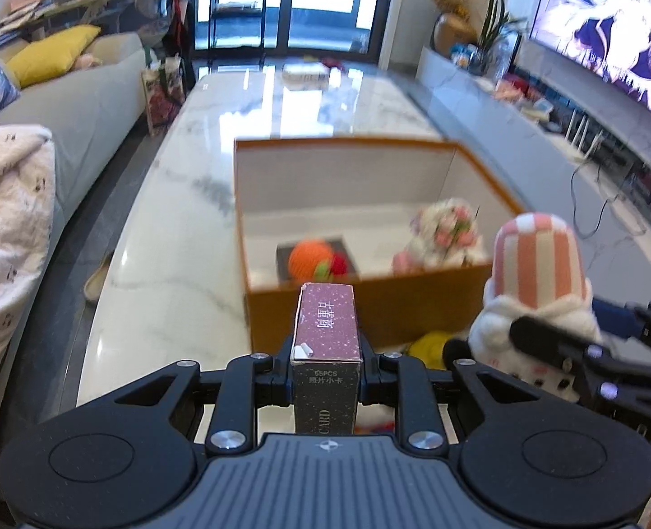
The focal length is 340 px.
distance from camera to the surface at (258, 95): 72 cm
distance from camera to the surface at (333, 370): 10 cm
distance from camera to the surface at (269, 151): 36 cm
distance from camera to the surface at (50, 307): 69 cm
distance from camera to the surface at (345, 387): 10 cm
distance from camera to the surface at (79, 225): 90 cm
